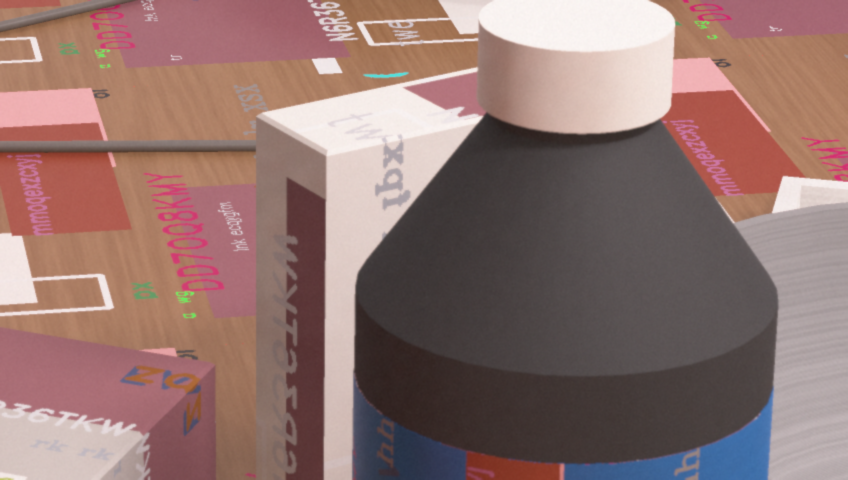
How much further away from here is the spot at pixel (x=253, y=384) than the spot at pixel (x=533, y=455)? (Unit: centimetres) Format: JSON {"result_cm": 23.2}
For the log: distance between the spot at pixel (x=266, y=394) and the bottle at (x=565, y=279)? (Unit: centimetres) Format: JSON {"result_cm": 17.4}
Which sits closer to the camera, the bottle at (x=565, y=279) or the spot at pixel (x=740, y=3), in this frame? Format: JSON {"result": "bottle at (x=565, y=279)"}
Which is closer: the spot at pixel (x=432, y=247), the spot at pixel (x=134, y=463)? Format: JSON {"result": "spot at pixel (x=432, y=247)"}
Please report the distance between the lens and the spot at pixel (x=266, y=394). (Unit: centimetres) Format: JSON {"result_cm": 66.7}
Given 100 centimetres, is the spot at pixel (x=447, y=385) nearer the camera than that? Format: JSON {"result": true}
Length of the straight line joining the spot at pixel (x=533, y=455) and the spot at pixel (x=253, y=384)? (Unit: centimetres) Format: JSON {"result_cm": 23.8}
